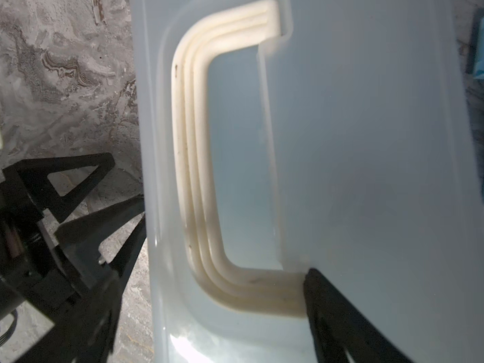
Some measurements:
What's the horizontal offset of the white handle @ (196, 166) from the tool tip in this view, in cm? Digits only. Positive means right.
-0.9

Looking at the wrist camera feed, what's the up/down separation between the white handle @ (196, 166) and the gripper's pointing line, in cm? Digits only. Positive means down.
-3.8

how far ahead along the gripper direction is the white handle @ (196, 166)
Give it in cm. Digits only.
2.7

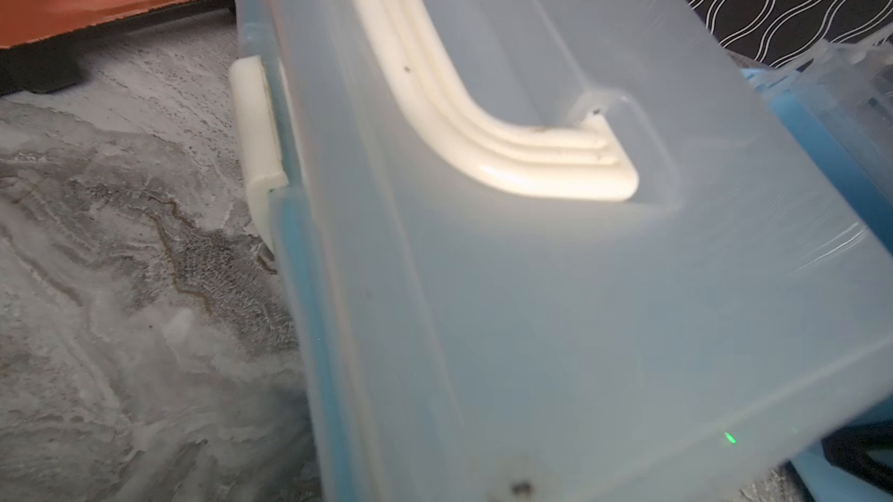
What's the horizontal offset of the closed box @ (597, 328) from the tool tip in this view, in cm? Digits only. Use signs: + is right.
3.9

Looking at the wrist camera feed, what's the up/down separation between the closed box @ (597, 328) and the gripper's pointing line, in cm? Digits only. Positive means down.
-4.2

how far ahead along the gripper direction is the closed box @ (597, 328)
Give it in cm. Digits only.
1.3

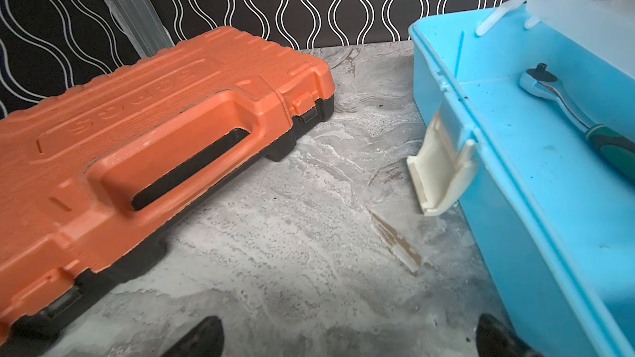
What's the horizontal offset of the ratchet @ (594, 132) from the tool tip in this view, in cm? Digits only. Use signs: + is right.
19.3

Looking at the wrist camera feed, what's the up/down separation between the orange case @ (121, 140) and the gripper's pointing line, in cm? Digits only. Positive means down.
-1.2

how far ahead along the gripper direction is the ratchet @ (594, 132)
Give it in cm. Digits only.
13.2

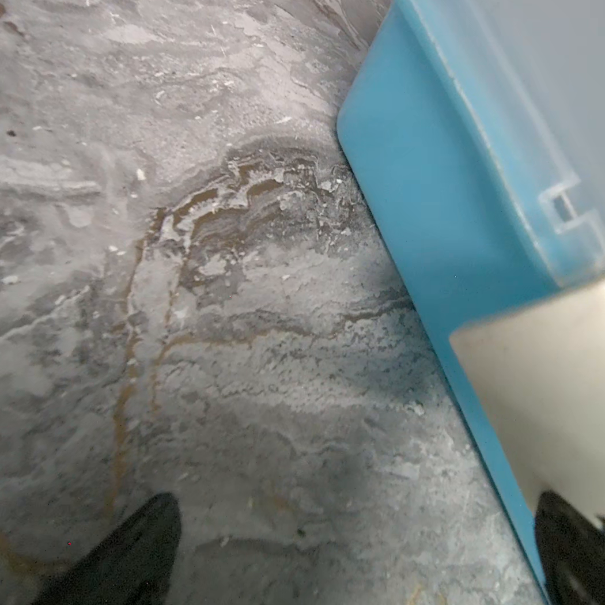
What's the horizontal offset of the white latch @ (603, 405) from the tool tip in this view, in cm? Digits only. Use signs: + is right.
5.0

Looking at the wrist camera feed, what's the up/down separation between the white latch @ (603, 405) and the gripper's pointing line, in cm? Digits only. Use signs: + is down.
-2.6

